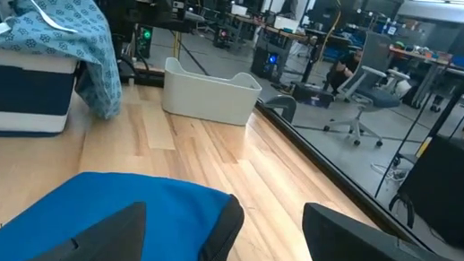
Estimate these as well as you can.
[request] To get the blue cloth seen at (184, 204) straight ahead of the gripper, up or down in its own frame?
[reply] Down.
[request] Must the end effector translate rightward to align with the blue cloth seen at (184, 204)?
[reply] No.
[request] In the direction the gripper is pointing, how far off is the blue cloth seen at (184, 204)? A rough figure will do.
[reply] 11 cm.
